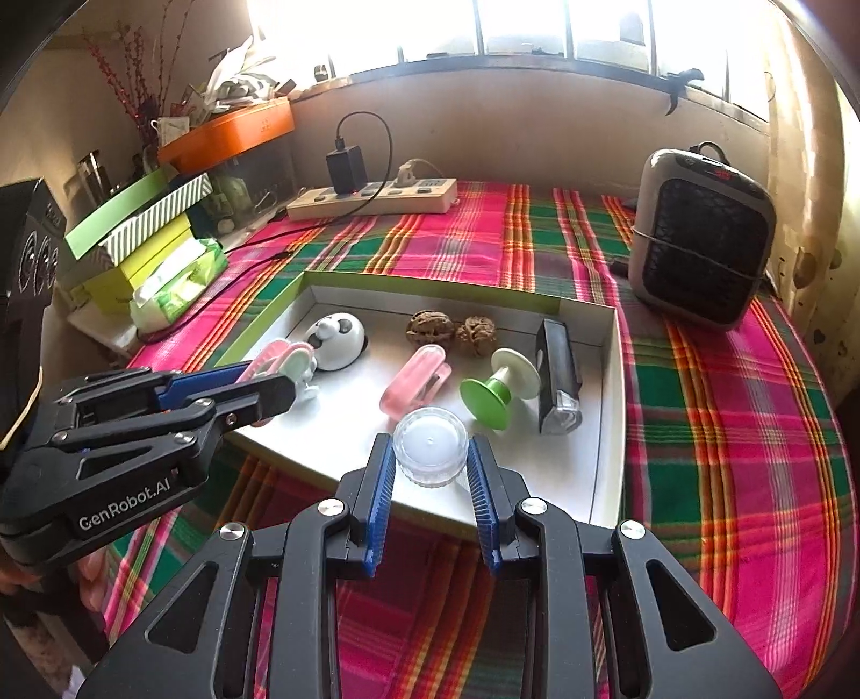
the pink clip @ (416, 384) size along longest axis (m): 0.05
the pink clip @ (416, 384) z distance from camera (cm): 18
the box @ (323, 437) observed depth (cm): 19
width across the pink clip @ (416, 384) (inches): 1
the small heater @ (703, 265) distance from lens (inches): 7
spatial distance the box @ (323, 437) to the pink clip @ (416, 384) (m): 0.07
